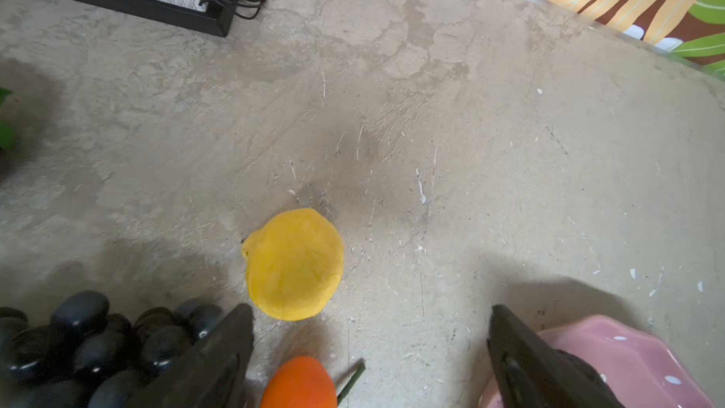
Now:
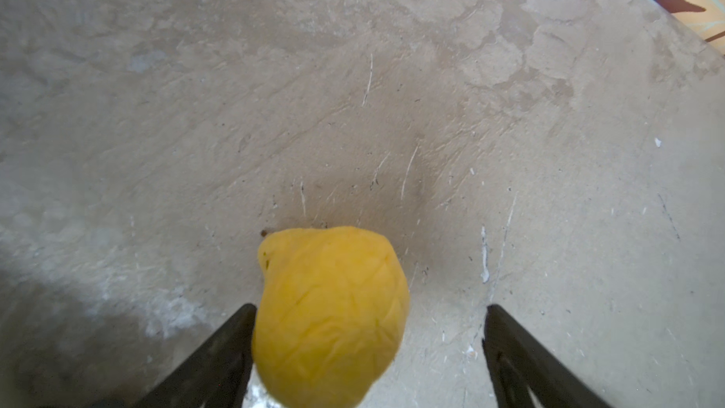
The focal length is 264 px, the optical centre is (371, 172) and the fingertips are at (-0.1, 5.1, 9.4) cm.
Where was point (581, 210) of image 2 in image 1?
[487, 146]
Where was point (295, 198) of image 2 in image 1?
[288, 170]
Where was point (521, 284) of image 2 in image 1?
[450, 201]
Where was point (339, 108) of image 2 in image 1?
[307, 110]
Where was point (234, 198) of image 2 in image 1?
[249, 176]
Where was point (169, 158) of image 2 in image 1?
[206, 159]
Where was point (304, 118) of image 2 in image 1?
[285, 120]
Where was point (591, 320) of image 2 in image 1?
[506, 218]
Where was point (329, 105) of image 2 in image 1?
[300, 109]
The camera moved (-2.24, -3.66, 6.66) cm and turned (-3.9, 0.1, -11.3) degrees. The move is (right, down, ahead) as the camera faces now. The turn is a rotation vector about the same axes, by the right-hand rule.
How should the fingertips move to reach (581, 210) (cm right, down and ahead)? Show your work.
In image 1: (487, 146)
Lens distortion: small
With the camera's turn undone = (487, 146) rotated by (3.9, -0.1, 11.3) degrees = (492, 151)
Disparity in x = 492 - 581 = -89 px
Pixels from centre = 492 - 371 = 121 px
Depth = (focal length · move right - pixels from centre · move ahead) / disparity = (264 · (-2.24) - 121 · 6.66) / (-89) = (-591.36 - 805.86) / (-89) = -1397.22 / (-89) = 15.7 cm
Right of the camera ≈ 12.6 cm
Down from the camera ≈ 2.1 cm
Offset = (right, down, depth) - fingertips = (12.6, 2.1, 15.7) - (-0.1, 5.1, 9.4) = (12.7, -3.0, 6.3) cm
Would the fingertips close on that exact spot? no
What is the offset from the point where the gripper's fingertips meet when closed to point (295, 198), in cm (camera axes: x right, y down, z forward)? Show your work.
In image 1: (288, 170)
Lens distortion: small
With the camera's turn undone = (288, 170) rotated by (3.9, -0.1, 11.3) degrees = (291, 136)
Disparity in y = 136 - 198 = -62 px
Pixels from centre = 136 - 172 = -36 px
Depth = (focal length · move down - pixels from centre · move ahead) / disparity = (264 · (-3.66) - (-36) · 6.66) / (-62) = (-966.24 - (-239.76)) / (-62) = -726.48 / (-62) = 11.7 cm
Right of the camera = (x - centre x) · depth / focal length = (295 - 371) · 11.7 / 264 = -3.4 cm
Down from the camera = (y - centre y) · depth / focal length = (198 - 172) · 11.7 / 264 = 1.2 cm
Offset = (right, down, depth) - fingertips = (-3.4, 1.2, 11.7) - (-0.1, 5.1, 9.4) = (-3.3, -3.9, 2.3) cm
Would the fingertips close on that exact spot? no
